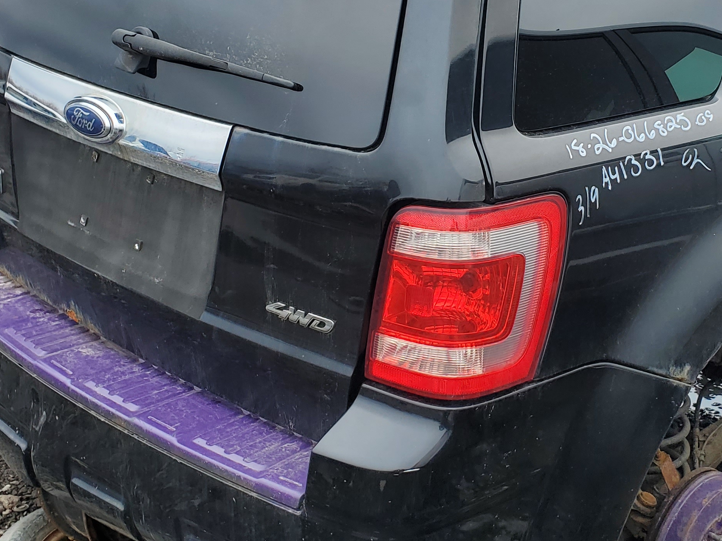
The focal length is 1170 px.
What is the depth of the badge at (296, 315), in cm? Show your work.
Edge pixels: (265, 305), (333, 329)
Physical size ≈ 10.3 cm
Apparent size = √((333 − 265)² + (329 − 305)²) = 72 px
Depth = focal length × physical size ÷ apparent size = 1170 × 10.3 ÷ 72 = 167.4 cm
